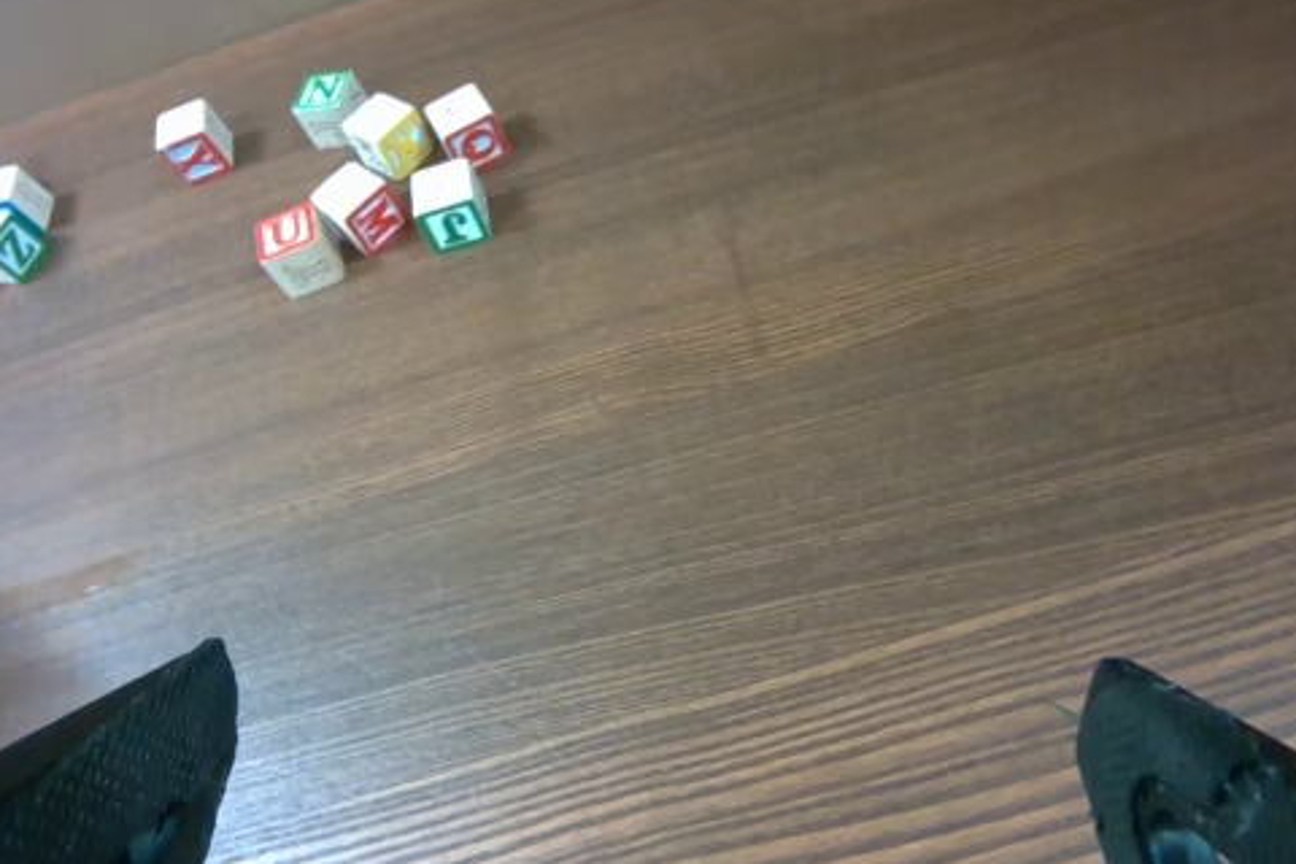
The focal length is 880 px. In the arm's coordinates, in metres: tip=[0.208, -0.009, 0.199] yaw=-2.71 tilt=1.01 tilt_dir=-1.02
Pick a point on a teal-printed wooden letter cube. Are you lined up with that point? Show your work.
Teal-printed wooden letter cube: pixel (454, 220)
Where the gripper would land if lowered vertically: (784, 854)
Error right in the picture ≈ -0.141 m
Error up in the picture ≈ 0.274 m
Picture right, in the arm's axes = (cos(yaw), sin(yaw)) = (cos(-2.71), sin(-2.71)) = (-0.908, -0.418)
Picture up, in the arm's axes = (-sin(yaw), cos(yaw)) = (0.418, -0.908)
Move = error right × picture right + error up × picture up = -0.141 × (-0.908, -0.418) + 0.274 × (0.418, -0.908) = (0.243, -0.190) m
Target = tip + move = (0.208, -0.009) + (0.243, -0.190) = (0.451, -0.199) m
Length of the move = √(0.243² + (-0.190)²) = 0.308 m
Lined up (within 0.02 m)? 0.308 ≥ 0.02, so no
